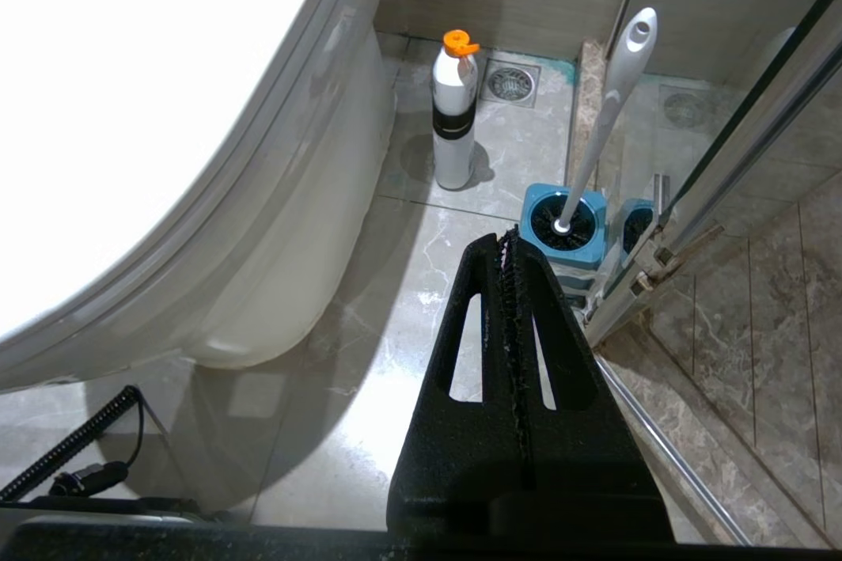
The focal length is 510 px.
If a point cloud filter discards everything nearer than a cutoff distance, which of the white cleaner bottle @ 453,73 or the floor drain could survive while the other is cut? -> the floor drain
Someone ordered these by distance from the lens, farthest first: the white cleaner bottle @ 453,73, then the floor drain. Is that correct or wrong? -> wrong
